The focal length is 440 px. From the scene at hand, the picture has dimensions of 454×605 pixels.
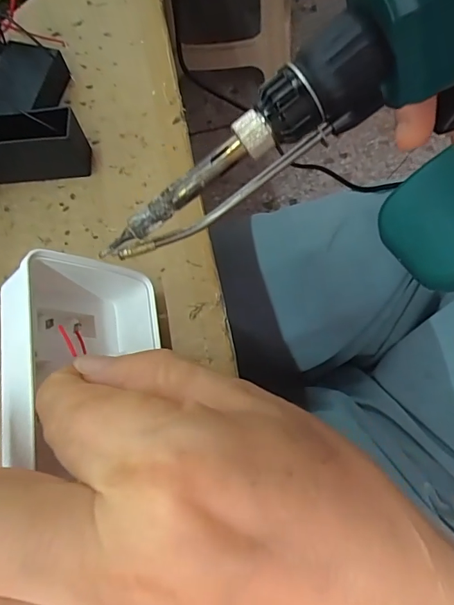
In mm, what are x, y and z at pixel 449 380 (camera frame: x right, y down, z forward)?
(162, 57, 320)

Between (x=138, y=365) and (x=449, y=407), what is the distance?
27.3 centimetres

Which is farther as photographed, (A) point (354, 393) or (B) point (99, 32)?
(A) point (354, 393)

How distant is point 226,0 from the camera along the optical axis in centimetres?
111.7

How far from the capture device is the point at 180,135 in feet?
0.72

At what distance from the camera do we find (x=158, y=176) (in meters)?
0.21

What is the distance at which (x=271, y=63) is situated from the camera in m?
1.13

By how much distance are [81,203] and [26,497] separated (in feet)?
0.50

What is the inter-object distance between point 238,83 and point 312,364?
97.4cm

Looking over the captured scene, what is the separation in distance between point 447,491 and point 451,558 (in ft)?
0.74

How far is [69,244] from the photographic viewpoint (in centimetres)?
20.4

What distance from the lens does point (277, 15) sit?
1.02m

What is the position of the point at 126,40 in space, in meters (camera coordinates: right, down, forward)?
(-0.056, -0.145, 0.241)

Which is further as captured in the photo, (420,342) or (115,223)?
(420,342)

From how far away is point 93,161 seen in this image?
21.7 cm

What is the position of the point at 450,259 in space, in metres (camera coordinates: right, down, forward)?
(0.121, -0.023, 0.240)

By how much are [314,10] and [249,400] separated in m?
1.48

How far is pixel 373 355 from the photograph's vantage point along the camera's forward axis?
419 millimetres

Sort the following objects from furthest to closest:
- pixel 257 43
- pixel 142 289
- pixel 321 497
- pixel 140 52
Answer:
pixel 257 43 > pixel 140 52 > pixel 142 289 > pixel 321 497

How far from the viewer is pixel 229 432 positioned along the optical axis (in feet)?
0.32

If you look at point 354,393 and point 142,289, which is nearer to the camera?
point 142,289

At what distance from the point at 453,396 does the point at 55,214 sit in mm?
290

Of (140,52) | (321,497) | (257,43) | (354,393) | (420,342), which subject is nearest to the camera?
(321,497)
